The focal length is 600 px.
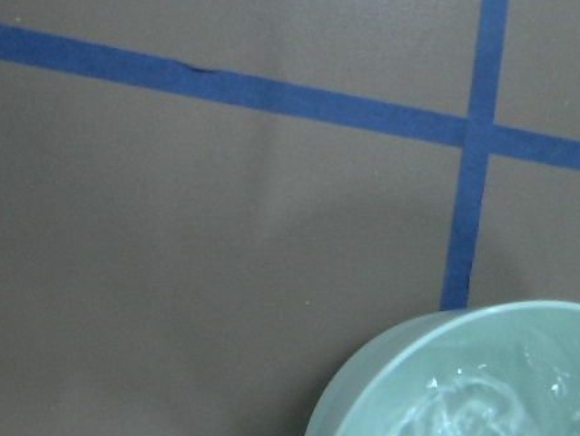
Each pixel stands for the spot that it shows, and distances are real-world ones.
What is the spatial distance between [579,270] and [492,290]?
0.110ft

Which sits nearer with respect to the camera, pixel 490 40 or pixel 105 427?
pixel 105 427

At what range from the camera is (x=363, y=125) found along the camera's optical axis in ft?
0.634

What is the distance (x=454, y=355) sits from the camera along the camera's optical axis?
198mm

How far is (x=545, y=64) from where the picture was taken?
8.18 inches

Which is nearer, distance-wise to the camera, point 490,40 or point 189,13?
point 189,13

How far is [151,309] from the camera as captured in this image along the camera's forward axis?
17.9 centimetres

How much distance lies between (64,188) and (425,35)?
123mm

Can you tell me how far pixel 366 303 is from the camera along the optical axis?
0.194 m

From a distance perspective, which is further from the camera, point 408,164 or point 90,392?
point 408,164

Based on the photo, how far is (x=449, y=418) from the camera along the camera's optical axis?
0.654 feet

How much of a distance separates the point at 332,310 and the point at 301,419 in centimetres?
3.6

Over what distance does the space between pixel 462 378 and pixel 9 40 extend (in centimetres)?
17.3

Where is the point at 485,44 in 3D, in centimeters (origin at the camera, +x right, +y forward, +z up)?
(6.5, 20.2, 5.7)

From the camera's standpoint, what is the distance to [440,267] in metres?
0.200

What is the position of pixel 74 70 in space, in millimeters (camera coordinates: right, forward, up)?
(-62, 173, 43)

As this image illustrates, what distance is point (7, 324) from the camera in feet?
0.557

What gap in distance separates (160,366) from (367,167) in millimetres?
89

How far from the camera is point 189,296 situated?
181 millimetres

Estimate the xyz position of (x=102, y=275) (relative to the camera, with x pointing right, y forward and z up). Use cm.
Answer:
(-5.5, 17.5, -1.7)

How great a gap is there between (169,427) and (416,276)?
0.298 ft
